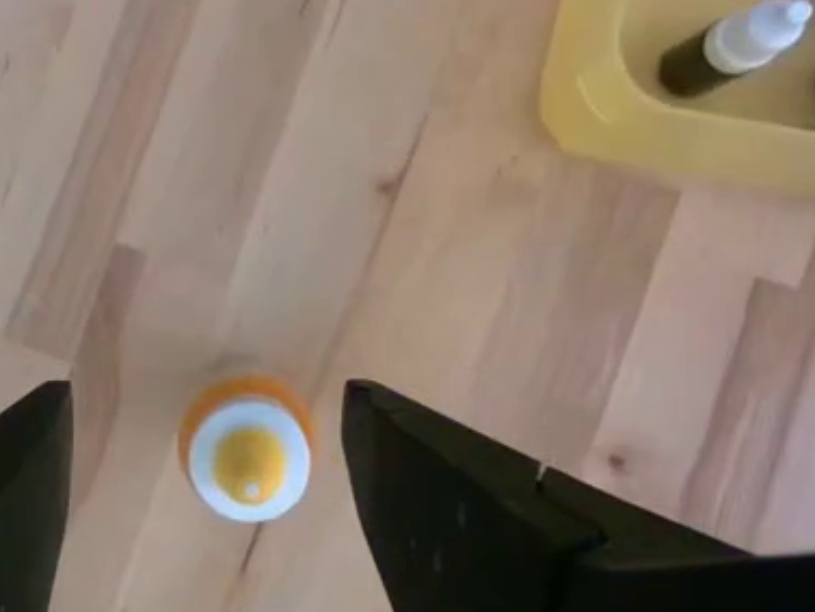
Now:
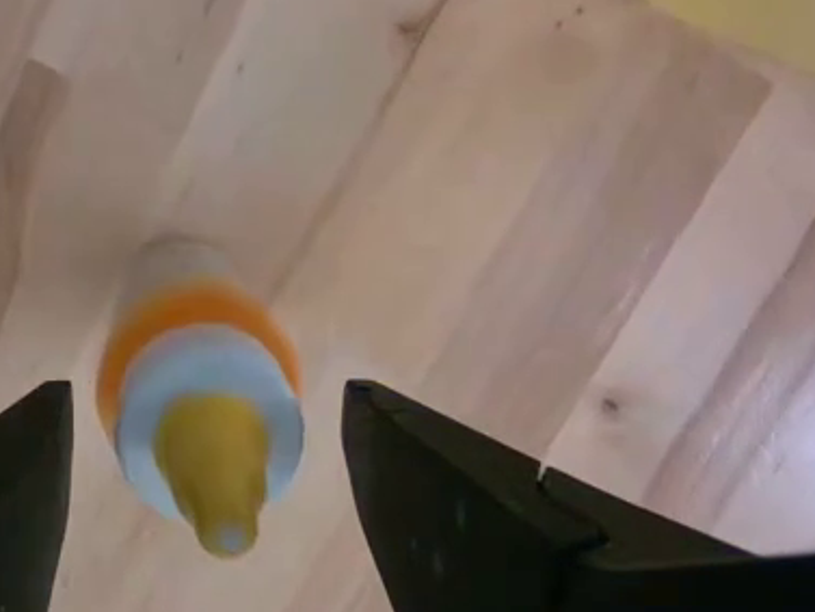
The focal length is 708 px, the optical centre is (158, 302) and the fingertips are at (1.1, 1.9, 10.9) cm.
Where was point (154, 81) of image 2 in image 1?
[205, 247]
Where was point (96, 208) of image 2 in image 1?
[172, 343]
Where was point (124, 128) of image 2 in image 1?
[186, 283]
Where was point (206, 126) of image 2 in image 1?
[246, 275]
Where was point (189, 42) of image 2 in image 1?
[226, 217]
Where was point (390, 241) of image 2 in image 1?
[398, 345]
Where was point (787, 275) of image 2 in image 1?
[743, 338]
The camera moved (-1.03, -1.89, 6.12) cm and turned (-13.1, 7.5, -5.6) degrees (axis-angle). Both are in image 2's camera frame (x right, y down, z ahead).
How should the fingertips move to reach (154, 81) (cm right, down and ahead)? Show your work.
Match in image 1: (205, 247)
Lens distortion: small
Corrected for the turn = (205, 247) rotated by (13.1, -7.5, 5.6) degrees = (126, 79)
Shift in x = 126 - 154 = -28 px
Pixels from centre = 126 - 158 = -32 px
Depth = (focal length * move right - pixels from centre * move ahead) / shift = (708 * (-1.03) - (-32) * 6.12) / (-28) = (-729.24 - (-195.84)) / (-28) = -533.4 / (-28) = 19.1 cm
Right of the camera = (x - centre x) * depth / focal length = (154 - 158) * 19.1 / 708 = -0.1 cm
Down from the camera = (y - centre y) * depth / focal length = (81 - 302) * 19.1 / 708 = -6.0 cm
Offset = (right, down, depth) - fingertips = (-0.1, -6.0, 19.1) - (1.1, 1.9, 10.9) = (-1.2, -7.9, 8.2) cm
Between the fingers? no
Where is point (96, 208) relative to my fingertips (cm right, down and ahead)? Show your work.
Match in image 1: (172, 343)
Lens distortion: small
Corrected for the turn = (172, 343) rotated by (13.1, -7.5, 5.6) degrees = (82, 176)
Shift in y = 176 - 208 = -32 px
Pixels from centre = 176 - 302 = -126 px
Depth = (focal length * move down - pixels from centre * move ahead) / shift = (708 * (-1.89) - (-126) * 6.12) / (-32) = (-1338.12 - (-771.12)) / (-32) = -567 / (-32) = 17.7 cm
Right of the camera = (x - centre x) * depth / focal length = (96 - 158) * 17.7 / 708 = -1.5 cm
Down from the camera = (y - centre y) * depth / focal length = (208 - 302) * 17.7 / 708 = -2.4 cm
Offset = (right, down, depth) - fingertips = (-1.5, -2.4, 17.7) - (1.1, 1.9, 10.9) = (-2.6, -4.3, 6.8) cm
Between the fingers? no
